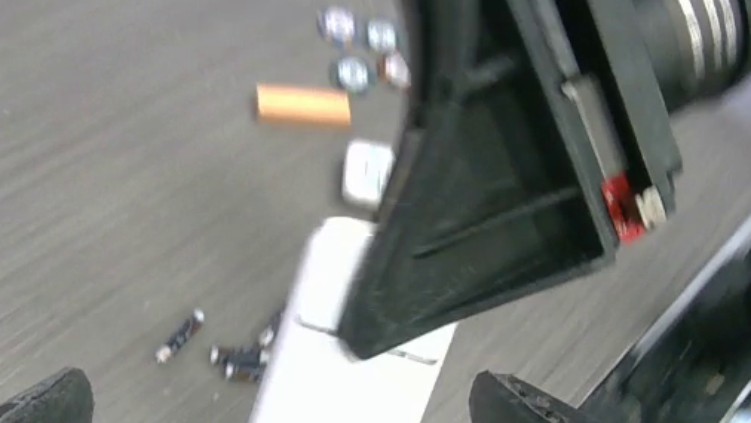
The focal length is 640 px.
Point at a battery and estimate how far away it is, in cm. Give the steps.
Pixel: (187, 328)
Endpoints: (157, 362), (203, 313)
Apparent size = √((203 - 157)² + (362 - 313)²) = 67 px
True size ≈ 4.4 cm
Distance from the camera = focal length × true size / apparent size = 640 × 4.4 / 67 = 42.0 cm
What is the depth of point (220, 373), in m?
0.42
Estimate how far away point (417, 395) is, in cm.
21.0
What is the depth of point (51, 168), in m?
0.46
